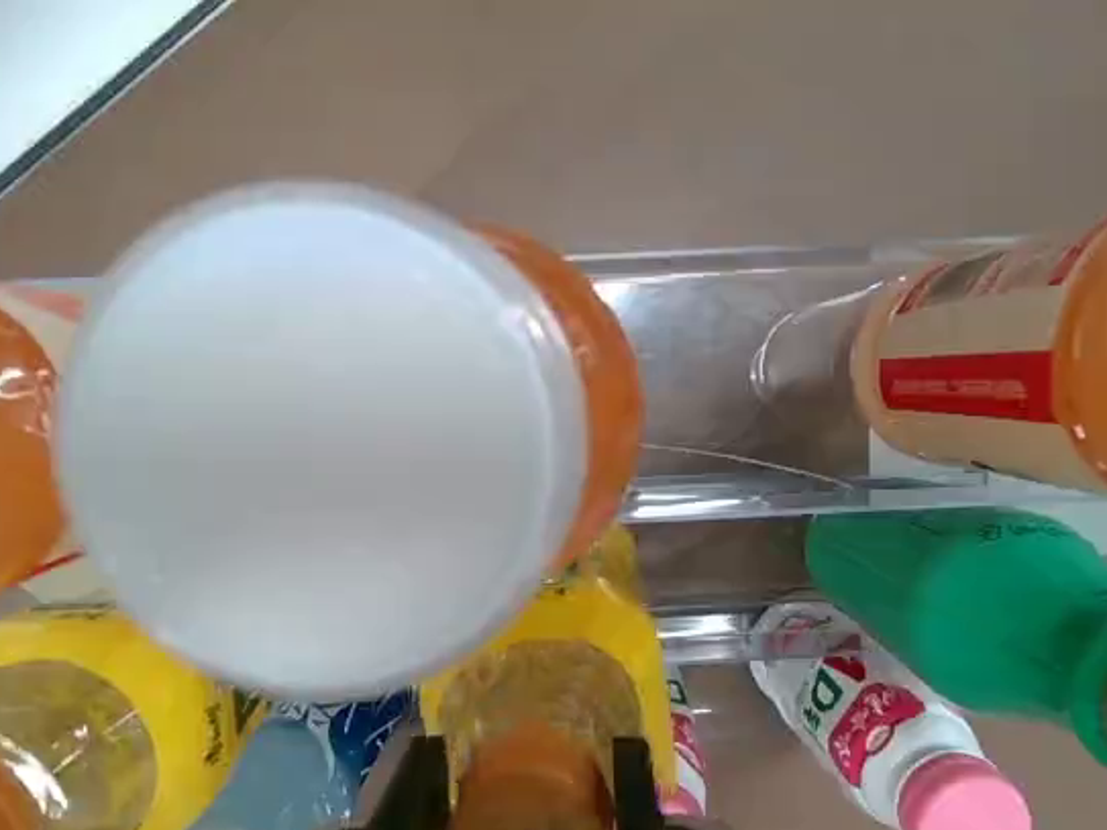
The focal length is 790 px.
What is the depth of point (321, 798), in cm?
28.6
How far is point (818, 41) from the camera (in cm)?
41.3
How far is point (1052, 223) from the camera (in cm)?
42.8
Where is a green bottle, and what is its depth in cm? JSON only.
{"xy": [995, 602], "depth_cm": 22.2}
